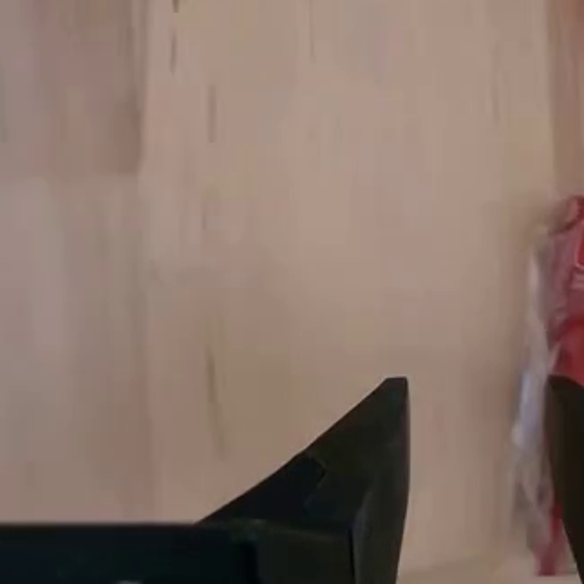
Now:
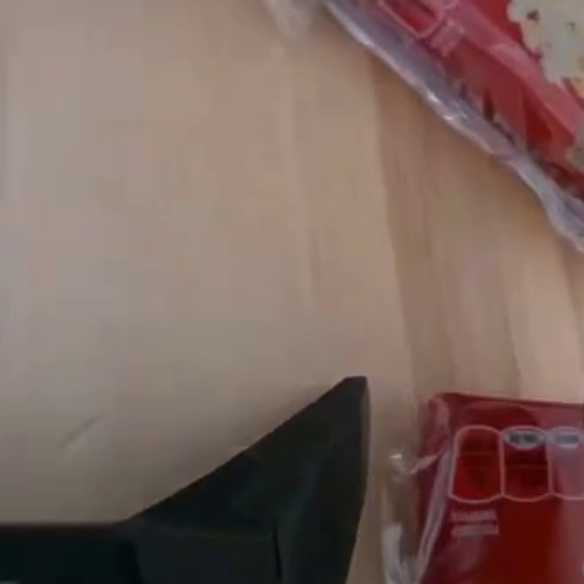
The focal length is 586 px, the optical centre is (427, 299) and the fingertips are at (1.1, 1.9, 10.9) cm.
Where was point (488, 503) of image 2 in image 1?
out of view
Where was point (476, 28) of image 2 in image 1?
out of view
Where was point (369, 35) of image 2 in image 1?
out of view
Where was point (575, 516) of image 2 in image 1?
out of view
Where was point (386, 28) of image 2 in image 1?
out of view
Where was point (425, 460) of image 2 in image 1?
[559, 236]
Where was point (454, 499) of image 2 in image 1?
[576, 265]
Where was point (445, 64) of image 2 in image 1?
out of view
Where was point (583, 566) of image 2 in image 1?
out of view
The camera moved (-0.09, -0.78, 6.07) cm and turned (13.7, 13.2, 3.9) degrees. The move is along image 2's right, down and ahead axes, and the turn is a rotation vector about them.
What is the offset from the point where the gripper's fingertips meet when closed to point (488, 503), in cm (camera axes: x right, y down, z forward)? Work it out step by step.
In image 1: out of view, so can't triangulate
Depth by eye ≈ 10.7 cm
Right of the camera = (x − centre x) × depth / focal length = (488 − 427) × 10.7 / 586 = 1.1 cm
Down from the camera = (y − centre y) × depth / focal length = (503 − 299) × 10.7 / 586 = 3.7 cm
From the fingertips = (right, down, depth) − fingertips = (1.1, 3.7, 10.7) − (1.1, 1.9, 10.9) = (0.0, 1.8, -0.2) cm
Between the fingers? maybe
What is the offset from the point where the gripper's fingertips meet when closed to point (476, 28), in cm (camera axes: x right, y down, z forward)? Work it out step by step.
In image 1: out of view, so can't triangulate
Depth by eye ≈ 13.4 cm
Right of the camera = (x − centre x) × depth / focal length = (476 − 427) × 13.4 / 586 = 1.1 cm
Down from the camera = (y − centre y) × depth / focal length = (28 − 299) × 13.4 / 586 = -6.2 cm
From the fingertips = (right, down, depth) − fingertips = (1.1, -6.2, 13.4) − (1.1, 1.9, 10.9) = (0.0, -8.1, 2.5) cm
Between the fingers? no
